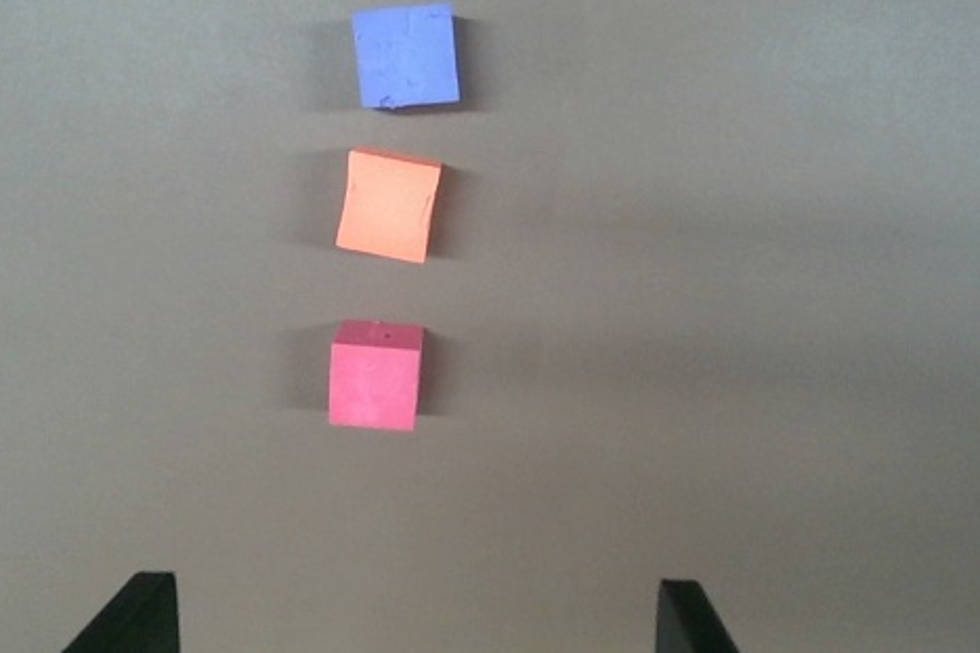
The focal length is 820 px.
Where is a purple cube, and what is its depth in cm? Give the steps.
Pixel: (406, 45)
Edges: (401, 6), (410, 106)
Size in pixels = √((410 - 401)² + (106 - 6)²) = 100 px
True size ≈ 6.1 cm
Distance = focal length × true size / size in pixels = 820 × 6.1 / 100 = 50.0 cm
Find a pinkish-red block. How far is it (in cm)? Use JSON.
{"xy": [376, 355], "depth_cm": 55.5}
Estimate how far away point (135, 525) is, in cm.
65.0
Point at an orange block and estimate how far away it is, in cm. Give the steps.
Pixel: (391, 187)
Edges: (378, 255), (396, 154)
Size in pixels = √((396 - 378)² + (255 - 154)²) = 103 px
True size ≈ 6.7 cm
Distance = focal length × true size / size in pixels = 820 × 6.7 / 103 = 53.3 cm
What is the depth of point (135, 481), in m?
0.640
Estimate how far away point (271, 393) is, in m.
0.624
